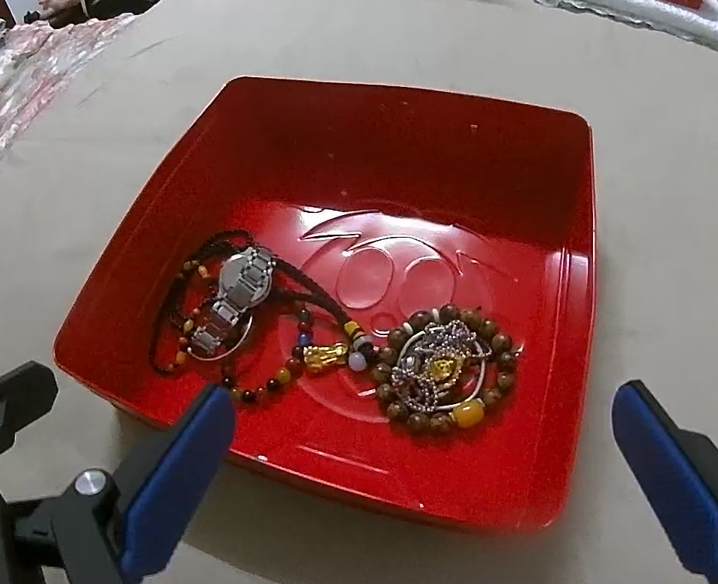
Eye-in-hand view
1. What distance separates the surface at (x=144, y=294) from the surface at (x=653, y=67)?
Approximately 51.3 centimeters
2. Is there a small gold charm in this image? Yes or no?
Yes
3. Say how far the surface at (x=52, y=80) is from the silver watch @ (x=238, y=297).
Approximately 157.9 centimeters
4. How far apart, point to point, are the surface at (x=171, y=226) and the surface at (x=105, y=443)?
Approximately 14.4 centimeters
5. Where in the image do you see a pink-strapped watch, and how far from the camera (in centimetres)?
Not in view
